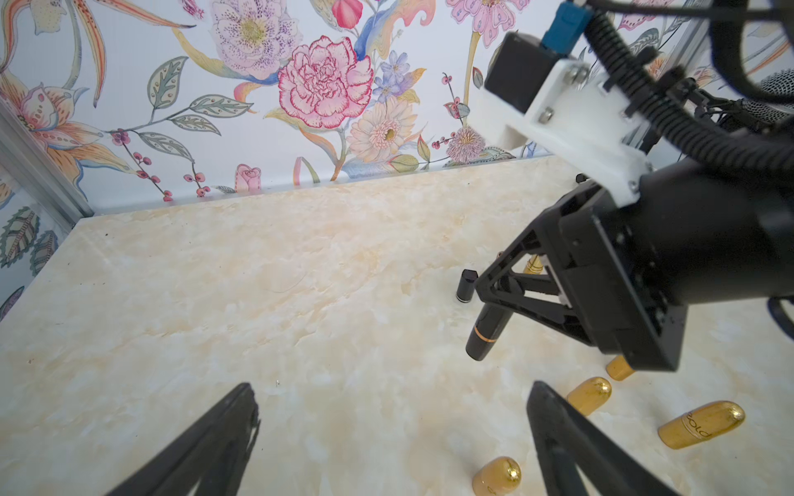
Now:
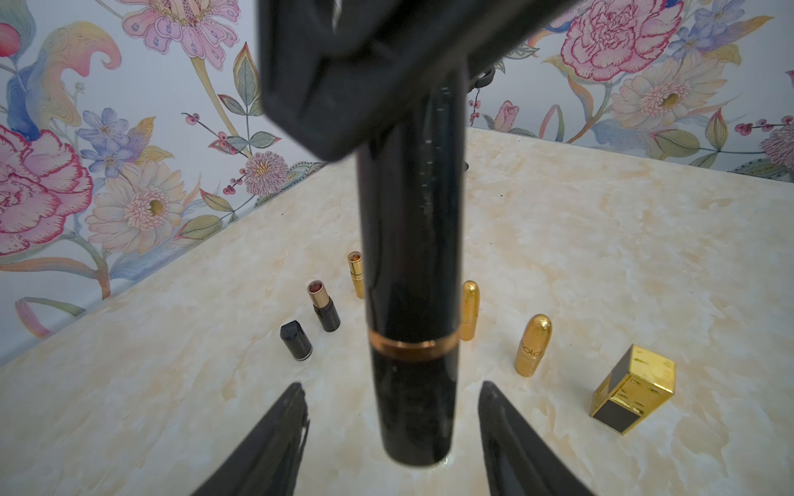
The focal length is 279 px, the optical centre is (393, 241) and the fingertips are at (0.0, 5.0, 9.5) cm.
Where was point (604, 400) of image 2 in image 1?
out of view
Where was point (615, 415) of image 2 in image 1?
out of view
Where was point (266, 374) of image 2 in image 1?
[433, 294]
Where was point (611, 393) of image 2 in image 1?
out of view
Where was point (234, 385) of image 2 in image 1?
[410, 287]
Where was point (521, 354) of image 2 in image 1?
[679, 425]
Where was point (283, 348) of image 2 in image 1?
[450, 284]
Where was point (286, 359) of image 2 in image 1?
[450, 294]
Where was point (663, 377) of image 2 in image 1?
out of view
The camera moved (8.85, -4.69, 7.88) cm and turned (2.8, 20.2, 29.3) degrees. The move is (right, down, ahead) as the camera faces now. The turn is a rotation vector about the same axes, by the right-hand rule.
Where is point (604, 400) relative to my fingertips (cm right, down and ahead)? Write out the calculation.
Match in image 1: out of view, so can't triangulate
Depth by eye ≈ 20.8 cm
Right of the camera ≈ 15.8 cm
Down from the camera ≈ 11.2 cm
Offset = (right, down, depth) − fingertips = (15.8, 11.2, 20.8) − (0.0, 5.0, 9.5) = (15.8, 6.2, 11.3) cm
Between the fingers? no
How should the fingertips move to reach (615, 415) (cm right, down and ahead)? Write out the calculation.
Match in image 1: out of view, so can't triangulate
Depth by eye ≈ 20.8 cm
Right of the camera ≈ 16.7 cm
Down from the camera ≈ 12.2 cm
Offset = (right, down, depth) − fingertips = (16.7, 12.2, 20.8) − (0.0, 5.0, 9.5) = (16.7, 7.2, 11.3) cm
Between the fingers? no
